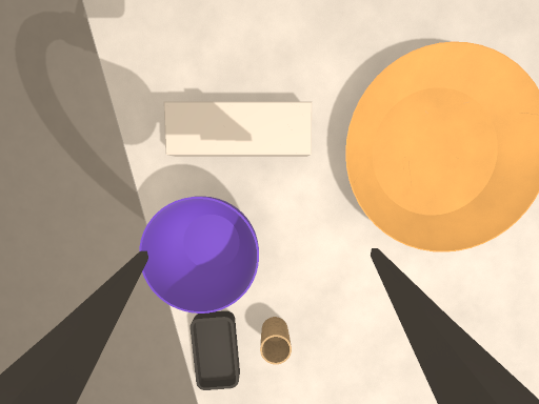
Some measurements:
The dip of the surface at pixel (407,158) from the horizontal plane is 0°.
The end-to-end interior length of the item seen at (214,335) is 7.6 cm.
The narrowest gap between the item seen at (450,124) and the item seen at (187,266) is 10.2 cm.
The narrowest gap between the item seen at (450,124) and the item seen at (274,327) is 14.2 cm.
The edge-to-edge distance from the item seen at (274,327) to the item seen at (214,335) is 2.8 cm.
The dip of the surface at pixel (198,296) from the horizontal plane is 74°.
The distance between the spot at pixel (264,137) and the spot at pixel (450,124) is 19.3 cm.
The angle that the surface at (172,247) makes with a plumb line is 39°.
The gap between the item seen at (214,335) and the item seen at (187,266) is 3.6 cm.
